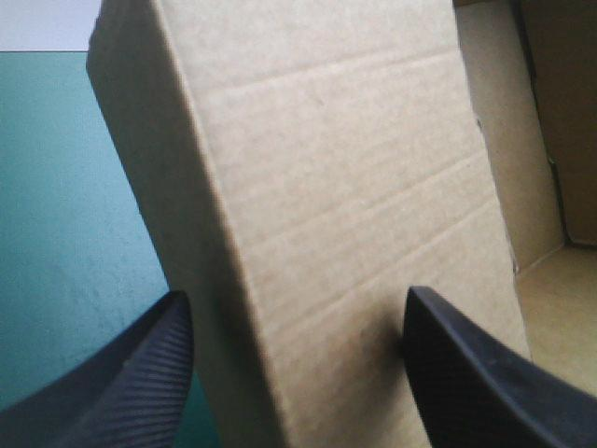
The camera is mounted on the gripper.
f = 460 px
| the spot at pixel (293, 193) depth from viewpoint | 4.3 inches |
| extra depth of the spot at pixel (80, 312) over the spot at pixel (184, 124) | 11.2 inches |
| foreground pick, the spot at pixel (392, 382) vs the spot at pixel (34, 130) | The spot at pixel (392, 382) |
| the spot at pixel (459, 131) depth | 6.1 inches |
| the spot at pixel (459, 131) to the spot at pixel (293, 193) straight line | 3.0 inches |
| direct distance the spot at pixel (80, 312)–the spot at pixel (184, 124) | 13.4 inches |
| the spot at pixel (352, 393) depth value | 4.6 inches |
